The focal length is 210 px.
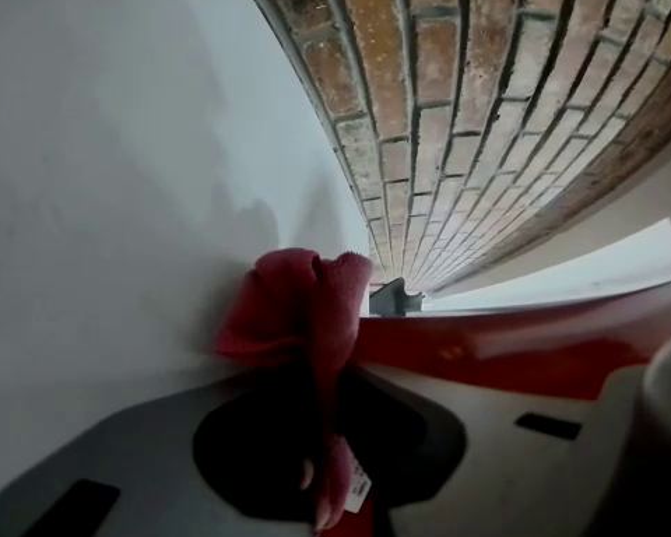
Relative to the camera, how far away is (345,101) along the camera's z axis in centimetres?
22.5

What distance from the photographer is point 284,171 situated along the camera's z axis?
164 mm

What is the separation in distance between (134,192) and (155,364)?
66mm

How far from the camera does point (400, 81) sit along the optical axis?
192 mm

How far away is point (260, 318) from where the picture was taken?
0.102m

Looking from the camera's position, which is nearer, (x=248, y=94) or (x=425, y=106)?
(x=248, y=94)

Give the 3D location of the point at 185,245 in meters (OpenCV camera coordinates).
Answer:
(-0.065, -0.010, 0.079)

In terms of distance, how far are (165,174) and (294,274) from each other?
2.95 inches

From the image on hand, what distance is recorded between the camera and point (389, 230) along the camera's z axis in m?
0.688

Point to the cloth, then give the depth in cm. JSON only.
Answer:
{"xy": [294, 318], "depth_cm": 10.5}

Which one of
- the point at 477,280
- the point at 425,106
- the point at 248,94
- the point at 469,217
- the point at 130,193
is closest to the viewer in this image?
the point at 130,193

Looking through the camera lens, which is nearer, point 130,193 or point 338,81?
point 130,193

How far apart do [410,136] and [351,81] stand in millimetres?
130

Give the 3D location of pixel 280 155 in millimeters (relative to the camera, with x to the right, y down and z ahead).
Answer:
(-45, -93, 157)

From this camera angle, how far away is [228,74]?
9.2cm

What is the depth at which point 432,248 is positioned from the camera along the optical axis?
881mm

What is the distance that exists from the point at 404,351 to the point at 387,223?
0.557 m

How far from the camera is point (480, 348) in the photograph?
10.7 centimetres
